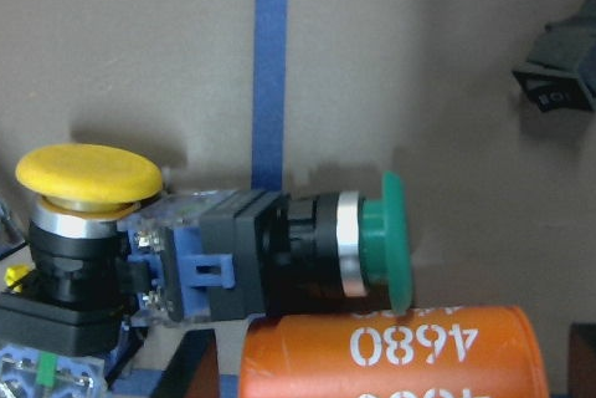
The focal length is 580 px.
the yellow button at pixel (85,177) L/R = left
